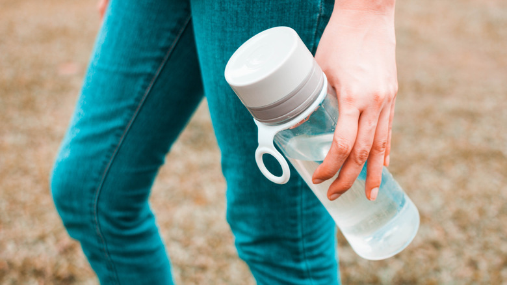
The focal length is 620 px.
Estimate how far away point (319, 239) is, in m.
0.63
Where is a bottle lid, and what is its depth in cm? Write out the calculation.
Location: (274, 75)
Edge pixels: (251, 38), (300, 112)
Size in the image = sqrt((300 - 251)^2 + (112 - 38)^2) = 89 px
Real size: about 7.4 cm
Distance = focal length * real size / size in the image = 620 * 7.4 / 89 = 51.6 cm
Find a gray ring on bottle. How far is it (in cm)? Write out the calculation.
Location: (291, 100)
Edge pixels: (260, 122), (323, 78)
Size in the image = sqrt((323 - 260)^2 + (122 - 78)^2) = 77 px
Real size: about 6.4 cm
Distance = focal length * real size / size in the image = 620 * 6.4 / 77 = 51.5 cm
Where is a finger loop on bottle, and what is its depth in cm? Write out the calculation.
Location: (278, 159)
Edge pixels: (259, 146), (286, 182)
Size in the image = sqrt((286 - 259)^2 + (182 - 146)^2) = 45 px
Real size: about 4.0 cm
Distance = focal length * real size / size in the image = 620 * 4.0 / 45 = 55.1 cm
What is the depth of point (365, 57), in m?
0.51
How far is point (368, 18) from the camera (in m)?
0.52
